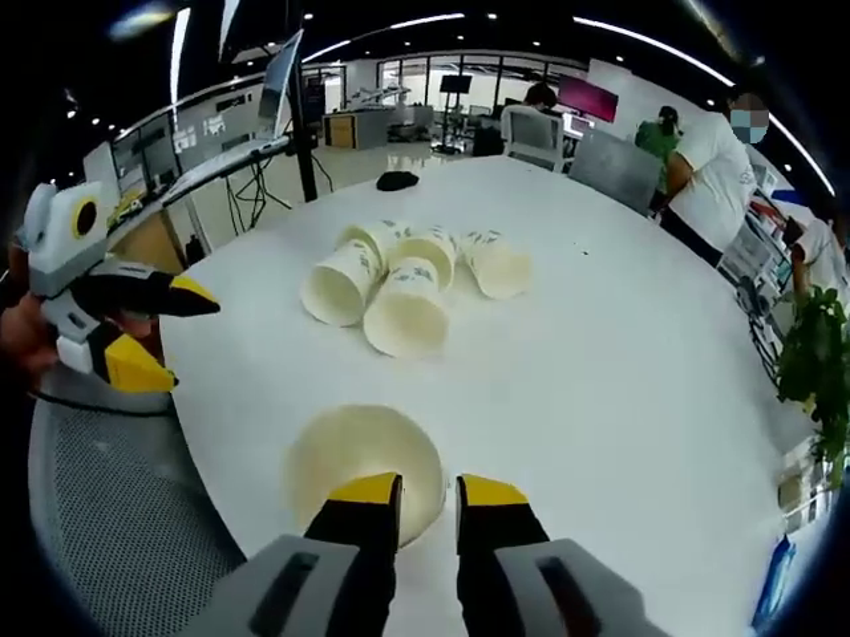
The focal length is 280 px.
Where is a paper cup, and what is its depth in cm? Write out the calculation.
Pixel: (405, 321)
Opposite edges: (369, 307), (441, 307)
Apparent size = 441 − 369 = 72 px
Physical size ≈ 6.1 cm
Depth = focal length × physical size / apparent size = 280 × 6.1 / 72 = 23.7 cm
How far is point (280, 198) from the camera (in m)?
2.379
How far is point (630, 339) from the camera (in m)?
0.291
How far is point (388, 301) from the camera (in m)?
0.226
